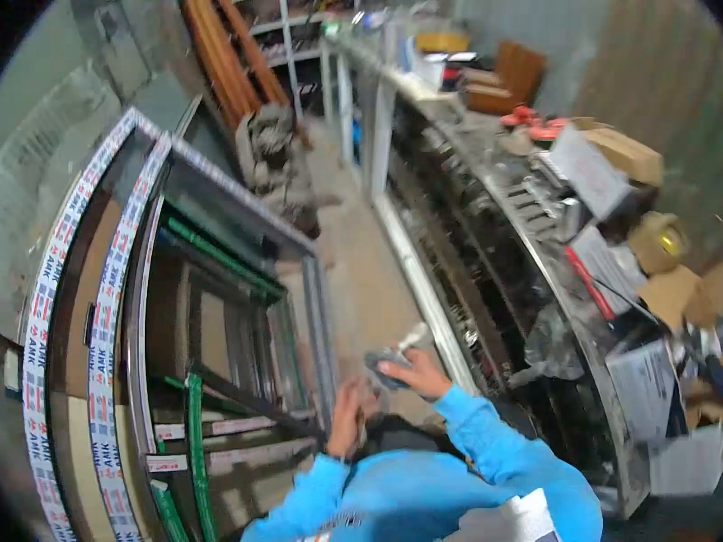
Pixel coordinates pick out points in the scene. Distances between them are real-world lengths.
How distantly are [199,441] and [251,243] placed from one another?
926mm

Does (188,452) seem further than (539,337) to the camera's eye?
No

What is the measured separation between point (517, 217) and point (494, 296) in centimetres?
39.5

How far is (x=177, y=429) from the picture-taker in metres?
0.483

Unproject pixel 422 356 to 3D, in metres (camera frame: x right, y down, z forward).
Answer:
(0.107, 0.151, 0.467)

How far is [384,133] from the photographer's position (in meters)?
1.348

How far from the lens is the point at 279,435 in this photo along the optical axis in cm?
106.3

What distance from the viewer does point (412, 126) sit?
1.175 metres

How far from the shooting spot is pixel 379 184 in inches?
66.05

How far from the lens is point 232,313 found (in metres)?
1.587

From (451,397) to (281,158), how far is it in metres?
1.250

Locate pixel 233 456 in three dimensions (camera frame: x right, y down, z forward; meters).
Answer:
(-0.373, 0.519, 0.598)

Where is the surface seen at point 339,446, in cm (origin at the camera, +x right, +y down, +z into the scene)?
(-4.2, 30.6, 41.5)

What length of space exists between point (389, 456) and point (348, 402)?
204mm

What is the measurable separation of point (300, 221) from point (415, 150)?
700 millimetres

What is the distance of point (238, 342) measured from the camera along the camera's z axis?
59.54 inches

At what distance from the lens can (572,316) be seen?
47.0cm

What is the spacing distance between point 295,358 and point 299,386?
153 mm

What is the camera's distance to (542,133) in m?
0.607
